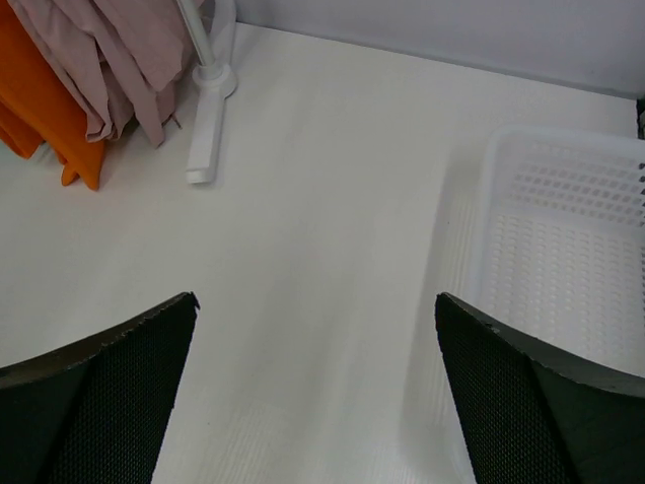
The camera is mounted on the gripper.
At what distance from the camera does the point at [275, 171] appear? Use a full sentence.
The distance from the camera to the point at [275, 171] comes out to 20.3 in.
Between the point at [604, 87] and the point at [257, 181], what's the distance? Use a full sentence.
The straight-line distance between the point at [604, 87] and the point at [257, 181] is 21.2 in.
The point at [257, 181]: more than 10 in from the lens or not?
yes
Work out how far the point at [460, 292] is from the camera's viewpoint. Use a full sentence.
Relative to the camera, the point at [460, 292] sits at a depth of 17.1 in.
Let me know the depth of the point at [30, 214]. Use a full sentence.
Relative to the camera, the point at [30, 214] sits at a depth of 19.4 in.
